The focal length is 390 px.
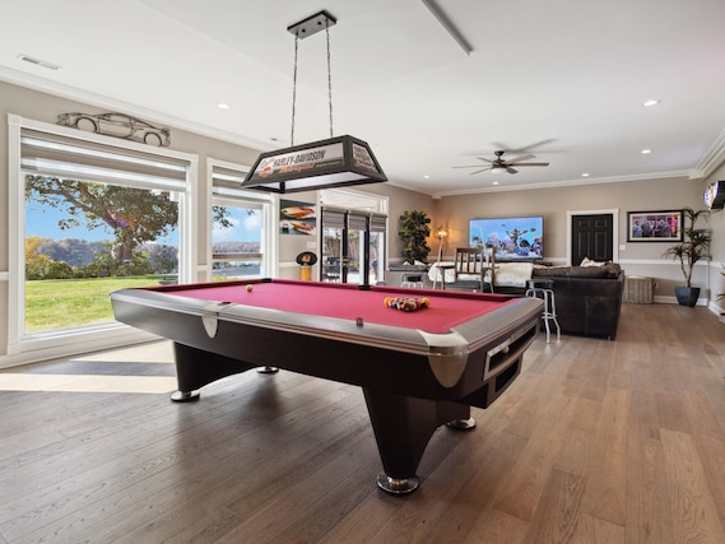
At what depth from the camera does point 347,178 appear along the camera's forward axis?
2.97 metres

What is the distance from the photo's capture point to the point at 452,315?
6.32ft

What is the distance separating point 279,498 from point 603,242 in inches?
349

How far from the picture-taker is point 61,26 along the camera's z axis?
9.05ft

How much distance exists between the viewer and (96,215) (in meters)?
4.40

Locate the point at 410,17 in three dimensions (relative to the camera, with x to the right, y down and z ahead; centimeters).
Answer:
(32, -165, 251)

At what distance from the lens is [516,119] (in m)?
4.59

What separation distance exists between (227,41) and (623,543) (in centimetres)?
361

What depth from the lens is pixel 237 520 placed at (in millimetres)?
1566

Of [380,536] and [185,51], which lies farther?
[185,51]

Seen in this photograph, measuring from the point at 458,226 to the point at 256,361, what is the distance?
898cm

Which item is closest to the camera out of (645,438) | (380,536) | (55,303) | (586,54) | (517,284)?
(380,536)

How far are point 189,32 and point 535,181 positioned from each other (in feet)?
25.5

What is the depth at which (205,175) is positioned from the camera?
5.08 m

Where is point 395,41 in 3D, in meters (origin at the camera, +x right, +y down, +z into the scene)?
(0.24, -1.67, 2.80)

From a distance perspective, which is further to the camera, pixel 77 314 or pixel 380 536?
pixel 77 314

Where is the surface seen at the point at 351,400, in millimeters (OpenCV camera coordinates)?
(-80, 932, 2823)

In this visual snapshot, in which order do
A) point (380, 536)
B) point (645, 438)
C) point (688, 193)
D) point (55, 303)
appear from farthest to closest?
point (688, 193), point (55, 303), point (645, 438), point (380, 536)

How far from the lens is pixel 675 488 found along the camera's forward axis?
1738 mm

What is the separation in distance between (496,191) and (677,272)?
159 inches

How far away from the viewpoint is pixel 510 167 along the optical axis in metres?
6.42

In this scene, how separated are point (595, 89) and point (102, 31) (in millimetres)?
4199

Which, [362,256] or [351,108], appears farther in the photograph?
[362,256]
